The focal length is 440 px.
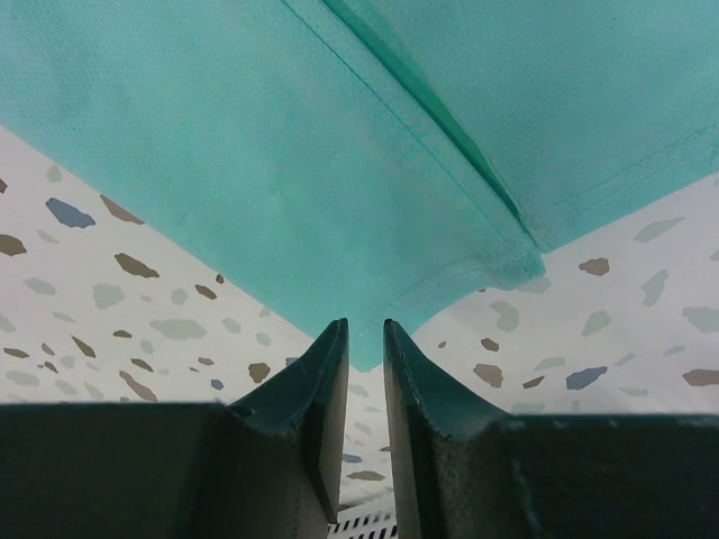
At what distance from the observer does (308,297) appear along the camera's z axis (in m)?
0.183

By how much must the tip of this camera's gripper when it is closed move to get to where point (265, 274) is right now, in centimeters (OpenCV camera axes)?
(-4.0, -1.9, 2.8)

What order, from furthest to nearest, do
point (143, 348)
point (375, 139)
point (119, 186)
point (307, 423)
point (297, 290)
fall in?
point (143, 348) > point (297, 290) > point (119, 186) > point (375, 139) > point (307, 423)

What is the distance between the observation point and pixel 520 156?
12.6 centimetres

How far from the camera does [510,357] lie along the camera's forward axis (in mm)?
205

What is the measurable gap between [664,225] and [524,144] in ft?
0.219

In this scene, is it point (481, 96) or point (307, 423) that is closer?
point (307, 423)

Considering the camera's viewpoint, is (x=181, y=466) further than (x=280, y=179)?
No

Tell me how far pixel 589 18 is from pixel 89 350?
0.875 feet

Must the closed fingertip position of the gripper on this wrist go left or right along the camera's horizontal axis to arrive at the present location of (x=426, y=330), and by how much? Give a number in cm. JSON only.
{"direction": "right", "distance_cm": 2.7}

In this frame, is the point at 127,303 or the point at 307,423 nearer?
the point at 307,423

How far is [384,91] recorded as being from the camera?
0.405 ft

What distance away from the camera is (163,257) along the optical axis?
187 millimetres

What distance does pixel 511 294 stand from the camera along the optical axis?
0.179m

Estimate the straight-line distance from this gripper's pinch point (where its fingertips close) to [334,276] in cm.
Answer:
3.4

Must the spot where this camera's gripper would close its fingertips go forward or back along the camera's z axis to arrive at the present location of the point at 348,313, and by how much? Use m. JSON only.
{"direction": "forward", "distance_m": 0.037}

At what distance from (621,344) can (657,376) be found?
31mm

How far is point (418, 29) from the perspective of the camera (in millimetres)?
111

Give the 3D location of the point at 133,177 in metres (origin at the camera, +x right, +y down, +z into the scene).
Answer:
(-0.082, -0.034, 0.152)

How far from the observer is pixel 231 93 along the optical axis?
0.134 m

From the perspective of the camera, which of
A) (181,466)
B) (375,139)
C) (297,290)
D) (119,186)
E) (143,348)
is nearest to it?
(181,466)

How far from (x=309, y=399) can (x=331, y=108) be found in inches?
3.45

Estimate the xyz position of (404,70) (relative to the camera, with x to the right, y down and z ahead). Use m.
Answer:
(0.010, -0.056, 0.119)

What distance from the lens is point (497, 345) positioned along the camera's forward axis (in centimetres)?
20.0

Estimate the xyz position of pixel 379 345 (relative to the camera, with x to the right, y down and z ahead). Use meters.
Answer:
(0.005, 0.030, 0.195)

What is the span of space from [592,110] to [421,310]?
0.094 metres

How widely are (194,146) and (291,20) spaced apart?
5.3cm
